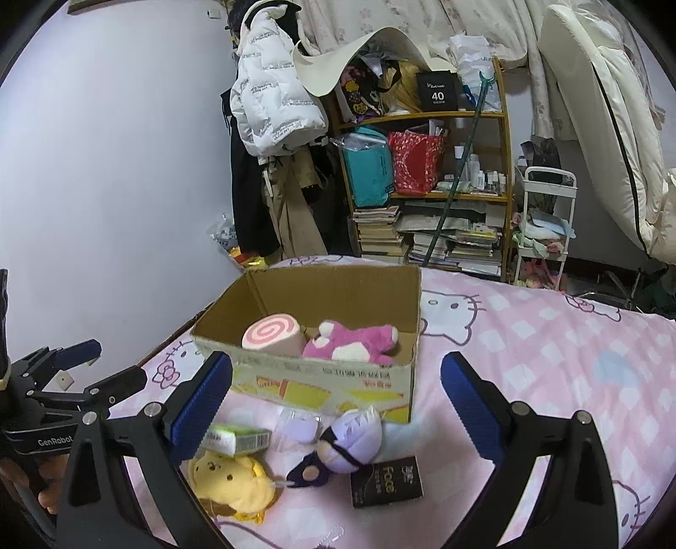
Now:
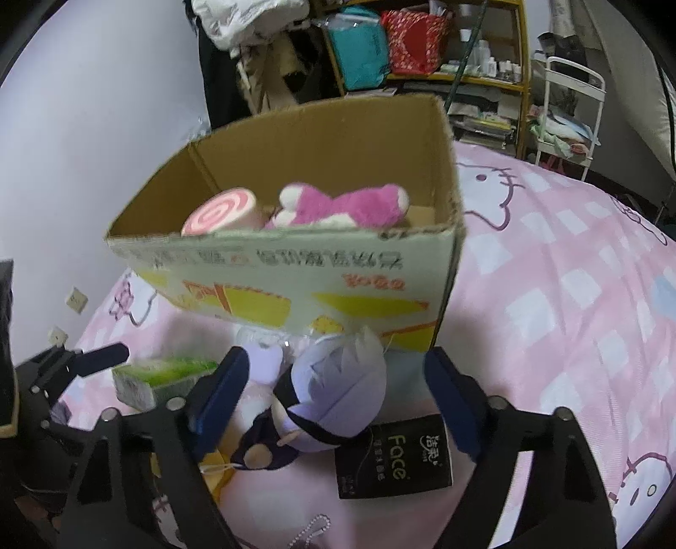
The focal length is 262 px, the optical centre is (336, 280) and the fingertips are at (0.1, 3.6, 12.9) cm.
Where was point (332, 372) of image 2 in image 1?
[355, 426]
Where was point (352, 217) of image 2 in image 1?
[364, 345]
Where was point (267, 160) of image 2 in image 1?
[306, 296]
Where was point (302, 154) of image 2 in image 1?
[332, 296]
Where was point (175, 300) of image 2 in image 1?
[235, 385]
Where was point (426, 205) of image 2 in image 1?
[411, 332]
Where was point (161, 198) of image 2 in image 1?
[228, 311]
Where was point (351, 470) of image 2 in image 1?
[361, 487]
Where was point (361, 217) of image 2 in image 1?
[369, 345]
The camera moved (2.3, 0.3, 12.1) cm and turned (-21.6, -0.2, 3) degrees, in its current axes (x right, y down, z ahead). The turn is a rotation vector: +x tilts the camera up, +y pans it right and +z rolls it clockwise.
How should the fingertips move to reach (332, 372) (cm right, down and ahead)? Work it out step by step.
In image 1: (355, 426)
Lens distortion: too large to triangulate
Depth by eye ~ 10.2 cm
Right of the camera = (x - centre x) * depth / focal length = (332 - 336) * 10.2 / 262 = -0.2 cm
Down from the camera = (y - centre y) * depth / focal length = (372 - 280) * 10.2 / 262 = 3.6 cm
Offset = (right, down, depth) - fingertips = (-0.2, 3.6, 10.2) - (0.1, 3.6, 12.9) = (-0.3, 0.0, -2.7) cm
Between the fingers? maybe
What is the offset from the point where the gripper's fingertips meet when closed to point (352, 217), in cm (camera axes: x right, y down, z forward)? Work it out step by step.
In image 1: (364, 345)
Lens distortion: too large to triangulate
Depth by eye ~ 17.7 cm
Right of the camera = (x - centre x) * depth / focal length = (352 - 336) * 17.7 / 262 = 1.1 cm
Down from the camera = (y - centre y) * depth / focal length = (217 - 280) * 17.7 / 262 = -4.3 cm
Offset = (right, down, depth) - fingertips = (1.1, -4.3, 17.7) - (0.1, 3.6, 12.9) = (1.0, -7.9, 4.8) cm
Between the fingers? no
